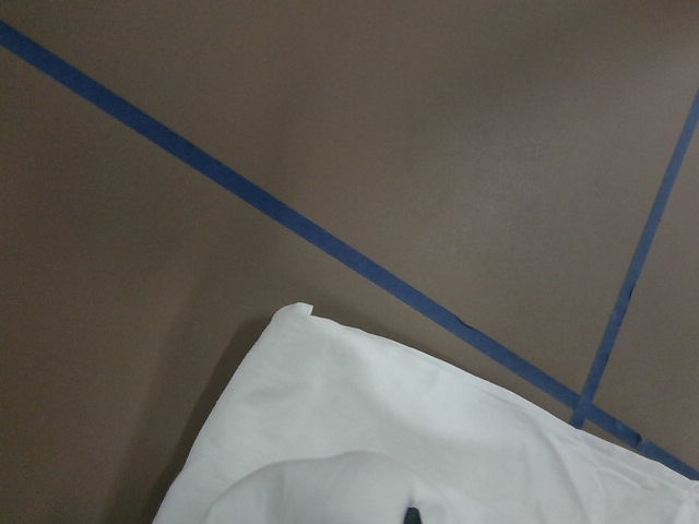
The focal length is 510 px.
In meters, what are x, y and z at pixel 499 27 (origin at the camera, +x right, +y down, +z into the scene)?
(0.093, -0.148, 0.316)

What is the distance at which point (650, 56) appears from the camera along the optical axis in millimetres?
355

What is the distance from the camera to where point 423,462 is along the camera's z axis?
0.255m

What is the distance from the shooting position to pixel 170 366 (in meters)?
0.235

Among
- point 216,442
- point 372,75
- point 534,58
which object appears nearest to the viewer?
point 216,442

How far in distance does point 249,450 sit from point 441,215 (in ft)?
0.528

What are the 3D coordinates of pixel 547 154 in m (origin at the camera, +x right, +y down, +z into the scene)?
(0.124, -0.069, 0.318)

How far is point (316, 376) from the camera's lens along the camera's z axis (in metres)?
0.240

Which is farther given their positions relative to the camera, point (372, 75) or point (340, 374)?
point (372, 75)

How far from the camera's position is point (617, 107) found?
34.0cm

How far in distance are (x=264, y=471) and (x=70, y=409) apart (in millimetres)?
89

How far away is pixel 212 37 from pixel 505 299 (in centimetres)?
21.5

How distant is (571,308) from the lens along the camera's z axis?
31.3 cm

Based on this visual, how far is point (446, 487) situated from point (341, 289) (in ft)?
0.370

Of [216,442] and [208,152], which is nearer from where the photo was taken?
[216,442]

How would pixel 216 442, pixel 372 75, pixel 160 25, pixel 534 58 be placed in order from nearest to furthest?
1. pixel 216 442
2. pixel 160 25
3. pixel 372 75
4. pixel 534 58

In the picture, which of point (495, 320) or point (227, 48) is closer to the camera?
point (227, 48)

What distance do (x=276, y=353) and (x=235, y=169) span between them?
0.094 m

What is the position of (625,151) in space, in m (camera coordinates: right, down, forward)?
(0.184, -0.076, 0.339)

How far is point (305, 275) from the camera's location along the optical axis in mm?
262

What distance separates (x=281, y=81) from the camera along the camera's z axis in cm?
26.8

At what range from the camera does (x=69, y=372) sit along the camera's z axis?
0.221 meters

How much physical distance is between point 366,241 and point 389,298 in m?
0.033
